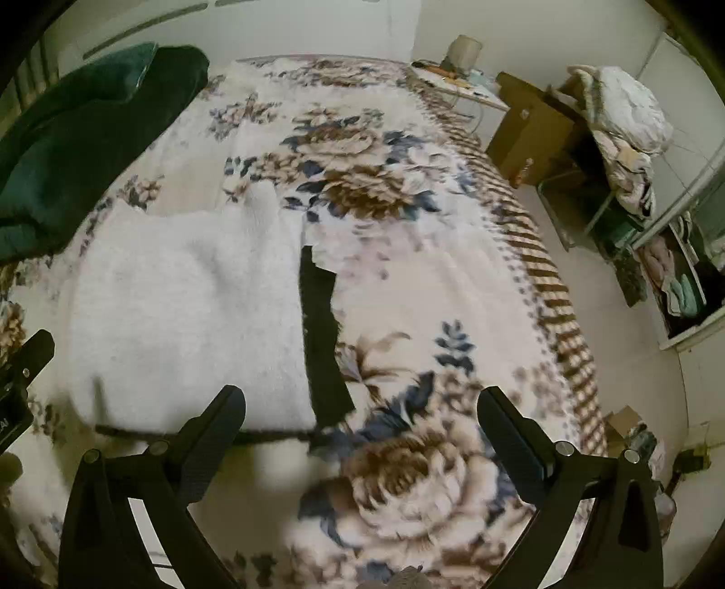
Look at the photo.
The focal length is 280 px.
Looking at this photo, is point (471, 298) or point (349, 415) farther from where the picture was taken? Point (471, 298)
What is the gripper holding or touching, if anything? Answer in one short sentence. The gripper isn't holding anything.
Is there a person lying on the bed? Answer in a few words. No, nobody is there.
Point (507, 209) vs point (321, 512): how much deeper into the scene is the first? Roughly 9.1 inches
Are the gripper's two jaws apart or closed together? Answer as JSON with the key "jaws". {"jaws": "apart"}
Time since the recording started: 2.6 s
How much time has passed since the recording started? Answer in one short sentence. 2.6 s have passed since the recording started.
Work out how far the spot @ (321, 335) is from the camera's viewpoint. Roughly 10.1 inches
